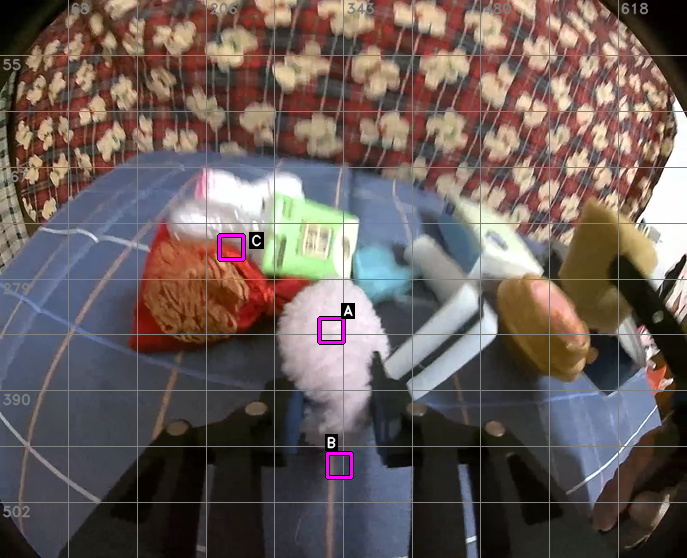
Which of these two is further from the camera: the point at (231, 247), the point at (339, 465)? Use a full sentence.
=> In terms of distance to the camera, between the point at (231, 247) and the point at (339, 465) the larger belongs to the point at (231, 247).
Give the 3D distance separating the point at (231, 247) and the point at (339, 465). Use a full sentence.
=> Going straight from the point at (231, 247) to the point at (339, 465) covers 12.9 cm.
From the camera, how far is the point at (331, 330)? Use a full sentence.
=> In camera coordinates, the point at (331, 330) has a depth of 9.8 cm.
